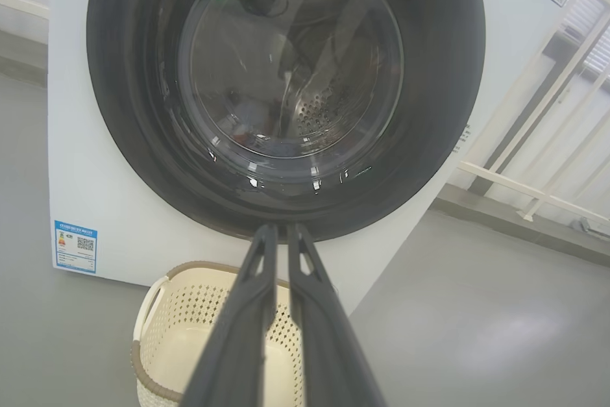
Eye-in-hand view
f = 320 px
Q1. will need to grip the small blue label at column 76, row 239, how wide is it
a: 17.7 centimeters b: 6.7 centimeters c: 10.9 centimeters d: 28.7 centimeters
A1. b: 6.7 centimeters

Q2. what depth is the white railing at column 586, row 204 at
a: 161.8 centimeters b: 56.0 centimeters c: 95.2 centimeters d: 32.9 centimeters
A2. a: 161.8 centimeters

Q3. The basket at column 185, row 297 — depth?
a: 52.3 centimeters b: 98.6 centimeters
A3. a: 52.3 centimeters

